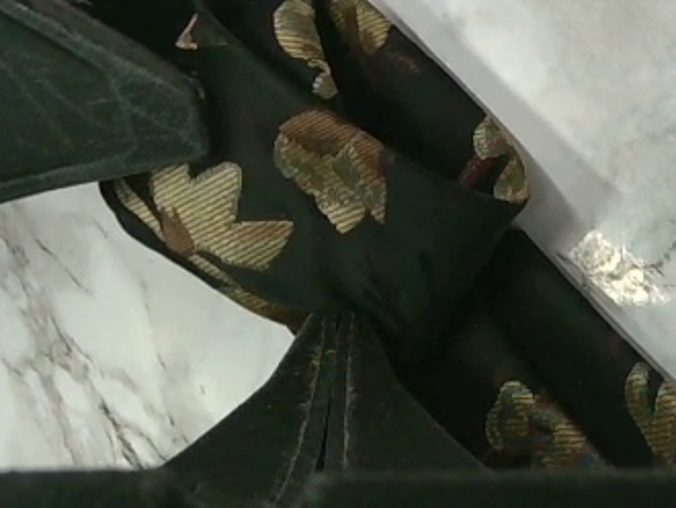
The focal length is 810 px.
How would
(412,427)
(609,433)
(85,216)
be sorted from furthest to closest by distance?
(85,216) > (609,433) > (412,427)

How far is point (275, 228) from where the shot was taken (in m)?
0.134

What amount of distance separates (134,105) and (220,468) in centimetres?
6.8

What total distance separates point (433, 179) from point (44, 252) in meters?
0.159

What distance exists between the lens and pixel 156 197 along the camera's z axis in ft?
0.460

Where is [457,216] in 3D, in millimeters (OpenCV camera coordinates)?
(19, -6, 127)

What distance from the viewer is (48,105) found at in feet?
0.422

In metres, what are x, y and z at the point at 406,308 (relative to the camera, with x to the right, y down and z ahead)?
(0.011, 0.009, 0.130)

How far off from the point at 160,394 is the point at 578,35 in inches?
5.46

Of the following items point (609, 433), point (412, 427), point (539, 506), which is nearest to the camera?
point (539, 506)

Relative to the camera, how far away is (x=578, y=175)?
0.442 ft

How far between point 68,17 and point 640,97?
0.300 ft

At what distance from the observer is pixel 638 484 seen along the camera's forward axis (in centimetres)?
3.3

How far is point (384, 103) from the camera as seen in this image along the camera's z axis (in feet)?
0.483

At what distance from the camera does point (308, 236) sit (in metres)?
0.132

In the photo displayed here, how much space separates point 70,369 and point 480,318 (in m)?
0.147

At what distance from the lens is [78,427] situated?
0.786 feet

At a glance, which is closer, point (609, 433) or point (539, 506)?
point (539, 506)

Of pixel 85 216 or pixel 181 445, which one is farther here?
pixel 85 216

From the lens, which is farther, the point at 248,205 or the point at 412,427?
the point at 248,205

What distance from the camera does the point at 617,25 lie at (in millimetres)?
129

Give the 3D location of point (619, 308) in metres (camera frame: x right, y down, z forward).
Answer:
(0.047, 0.009, 0.132)

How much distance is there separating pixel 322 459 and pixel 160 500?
0.154ft
